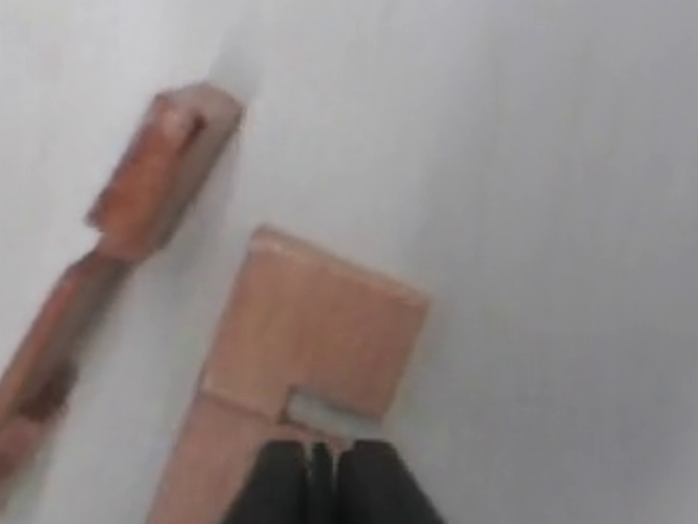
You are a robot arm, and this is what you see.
What depth does the camera see point (33, 243) at in m? Leave out the unit.

0.144

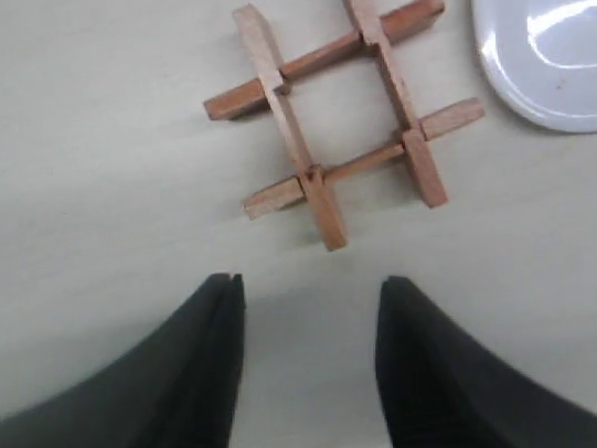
What depth does the camera see point (107, 311) at in m? Leave out the unit.

0.195

